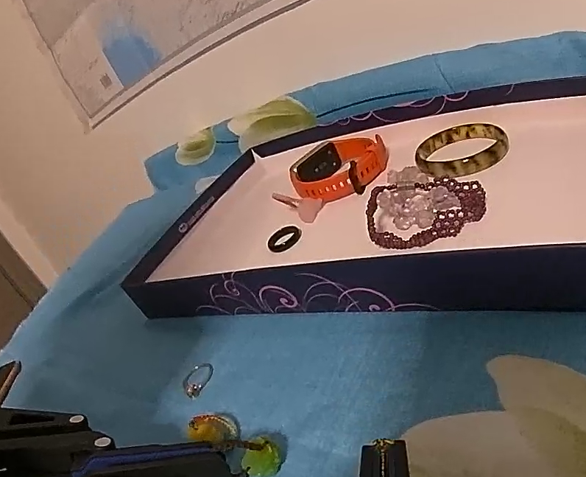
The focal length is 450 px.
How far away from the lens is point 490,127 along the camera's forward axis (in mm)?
277

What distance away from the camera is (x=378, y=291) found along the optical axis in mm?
187

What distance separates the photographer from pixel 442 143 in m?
0.303

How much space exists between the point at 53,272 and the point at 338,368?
1.404 meters

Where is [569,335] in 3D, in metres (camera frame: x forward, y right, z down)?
(0.135, 0.097, 0.031)

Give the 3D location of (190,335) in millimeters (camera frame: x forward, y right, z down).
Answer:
(264, -63, 55)

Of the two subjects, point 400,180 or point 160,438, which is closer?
point 160,438

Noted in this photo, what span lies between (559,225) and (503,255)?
0.211ft

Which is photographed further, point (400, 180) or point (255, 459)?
point (400, 180)

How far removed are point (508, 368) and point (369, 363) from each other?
2.25 inches

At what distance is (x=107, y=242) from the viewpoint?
21.39 inches

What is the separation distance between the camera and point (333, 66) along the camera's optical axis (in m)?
0.444

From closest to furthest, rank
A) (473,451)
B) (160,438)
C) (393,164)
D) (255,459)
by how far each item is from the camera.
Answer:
1. (473,451)
2. (255,459)
3. (160,438)
4. (393,164)

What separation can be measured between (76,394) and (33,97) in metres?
0.722

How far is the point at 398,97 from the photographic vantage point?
396 mm

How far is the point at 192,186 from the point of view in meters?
0.534

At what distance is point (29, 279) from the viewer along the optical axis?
127.5 centimetres

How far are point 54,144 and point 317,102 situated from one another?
642 millimetres

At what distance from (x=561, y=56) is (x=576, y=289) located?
25.6 centimetres

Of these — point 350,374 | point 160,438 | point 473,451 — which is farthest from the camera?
point 160,438

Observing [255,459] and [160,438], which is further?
[160,438]

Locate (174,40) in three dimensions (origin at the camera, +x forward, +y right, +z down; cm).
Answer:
(52.3, -15.5, -25.5)

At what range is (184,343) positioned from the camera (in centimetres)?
26.0
